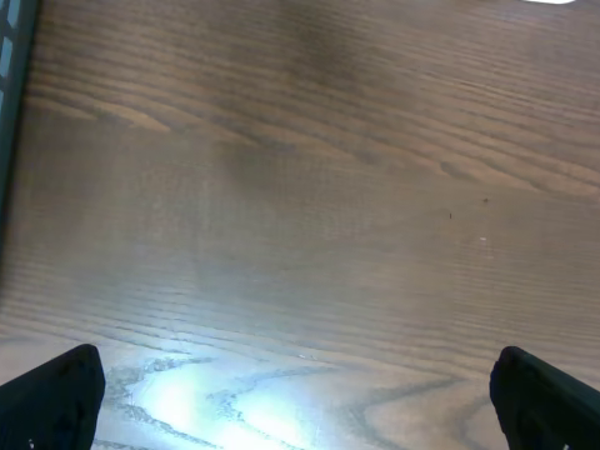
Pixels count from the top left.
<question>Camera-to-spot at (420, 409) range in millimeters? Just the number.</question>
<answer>358</answer>
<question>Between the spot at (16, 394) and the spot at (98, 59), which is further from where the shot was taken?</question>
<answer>spot at (98, 59)</answer>
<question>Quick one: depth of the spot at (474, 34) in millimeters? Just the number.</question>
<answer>386</answer>
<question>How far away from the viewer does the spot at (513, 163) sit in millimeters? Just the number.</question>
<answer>384</answer>
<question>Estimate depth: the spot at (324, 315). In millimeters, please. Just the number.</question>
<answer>350</answer>
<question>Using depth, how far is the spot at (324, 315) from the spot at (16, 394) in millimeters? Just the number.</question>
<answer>294</answer>
